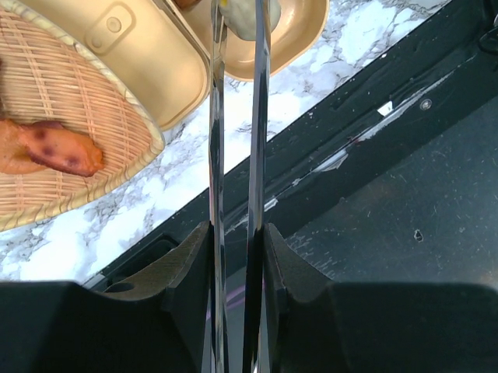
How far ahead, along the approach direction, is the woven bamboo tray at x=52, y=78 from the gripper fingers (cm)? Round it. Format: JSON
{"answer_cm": 16}

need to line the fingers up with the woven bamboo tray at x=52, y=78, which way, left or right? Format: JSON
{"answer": "left"}

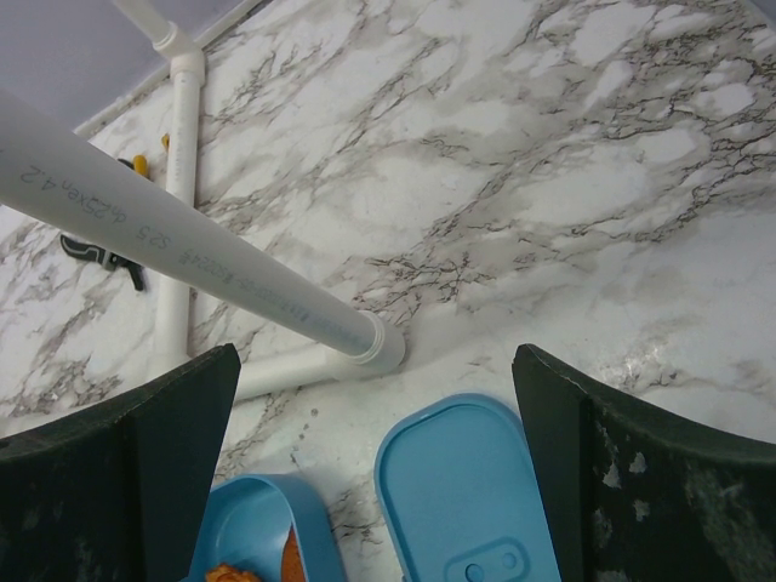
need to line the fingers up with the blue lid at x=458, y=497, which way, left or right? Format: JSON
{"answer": "right"}

